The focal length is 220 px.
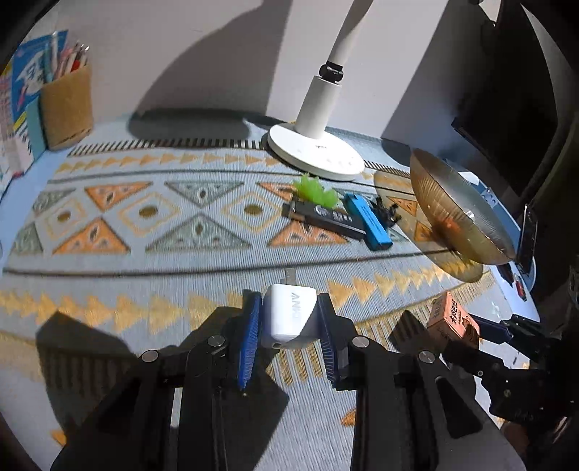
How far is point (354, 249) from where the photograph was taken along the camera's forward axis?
0.696 feet

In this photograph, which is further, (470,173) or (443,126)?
(470,173)

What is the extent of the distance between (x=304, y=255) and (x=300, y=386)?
0.106 meters

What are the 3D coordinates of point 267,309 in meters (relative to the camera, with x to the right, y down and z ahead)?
(-0.009, 0.033, 0.105)

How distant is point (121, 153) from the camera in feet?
0.683

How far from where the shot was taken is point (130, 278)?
0.128m

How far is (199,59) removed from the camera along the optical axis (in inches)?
9.39

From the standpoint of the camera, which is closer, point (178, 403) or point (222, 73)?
point (178, 403)

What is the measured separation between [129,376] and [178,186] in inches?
7.33

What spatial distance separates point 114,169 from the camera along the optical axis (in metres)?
0.189

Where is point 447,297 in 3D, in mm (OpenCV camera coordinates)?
(132, 46, 143)

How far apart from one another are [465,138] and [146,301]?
629 mm

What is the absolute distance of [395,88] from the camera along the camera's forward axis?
341 millimetres

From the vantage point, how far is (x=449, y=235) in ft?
0.815

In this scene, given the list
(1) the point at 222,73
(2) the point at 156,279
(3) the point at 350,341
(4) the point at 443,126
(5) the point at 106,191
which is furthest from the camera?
(4) the point at 443,126

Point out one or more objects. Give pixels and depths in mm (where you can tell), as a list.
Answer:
- brown pen holder (67, 108)
- white charger (288, 318): 102 mm
- black stick (322, 217): 210 mm
- green toy (314, 191): 227 mm
- blue lighter (369, 221): 229 mm
- patterned mat (144, 254): 143 mm

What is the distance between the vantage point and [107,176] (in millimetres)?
180

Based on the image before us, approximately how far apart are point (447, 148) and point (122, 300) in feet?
2.529
